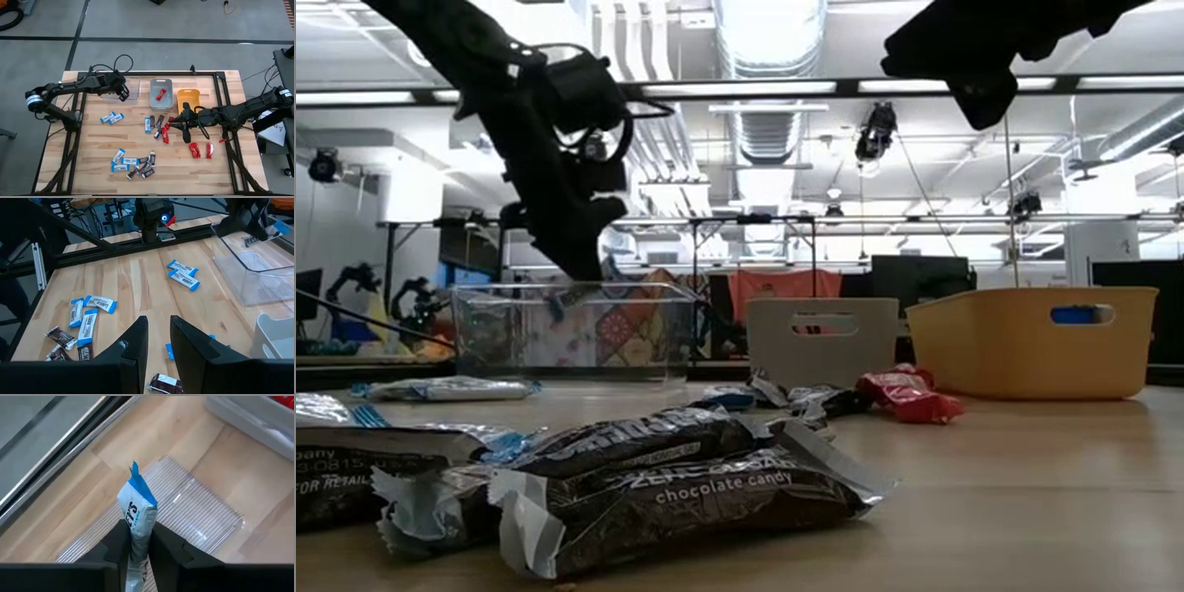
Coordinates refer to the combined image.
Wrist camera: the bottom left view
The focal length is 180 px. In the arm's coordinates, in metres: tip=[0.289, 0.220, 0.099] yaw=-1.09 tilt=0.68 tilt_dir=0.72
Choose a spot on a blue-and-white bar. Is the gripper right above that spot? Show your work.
Blue-and-white bar: at (136, 509)
Spot straight below the gripper: (138, 526)
Gap right in the image: about 0.002 m
Gap up in the image: about 0.004 m
Image right, in the arm's axes = (cos(yaw), sin(yaw)) = (cos(-1.09), sin(-1.09)) = (0.462, -0.887)
Image up, in the arm's axes = (-sin(yaw), cos(yaw)) = (0.887, 0.462)
Move = gap right * image right + gap up * image up = 0.002 * (0.462, -0.887) + 0.004 * (0.887, 0.462) = (0.004, 0.000) m
Target = tip + move = (0.289, 0.220) + (0.004, 0.000) = (0.293, 0.220) m
Length of the move = sqrt(0.004^2 + 0.000^2) = 0.004 m
Lined up (within 0.02 m)? 0.004 < 0.02, so yes
